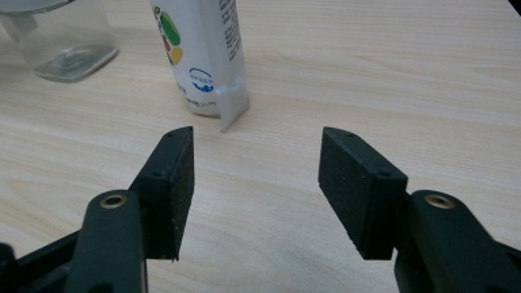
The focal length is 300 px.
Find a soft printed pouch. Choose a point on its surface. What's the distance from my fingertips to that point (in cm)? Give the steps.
Where the fingertips would meet: pixel (256, 147), depth: about 11.2 cm
Soft printed pouch: pixel (196, 38), depth: about 15.5 cm
Forward = object depth - fingertip depth = 15.5 - 11.2 = 4.3 cm
Right of the fingertips: about -2.8 cm
Down from the fingertips: about -5.5 cm
Straight-line distance = sqrt(forward^2 + right^2 + down^2) = sqrt(4.3^2 + (-2.8)^2 + (-5.5)^2) = 7.5 cm
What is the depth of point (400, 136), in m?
0.185
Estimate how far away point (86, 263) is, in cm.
4.9
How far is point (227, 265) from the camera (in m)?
0.137
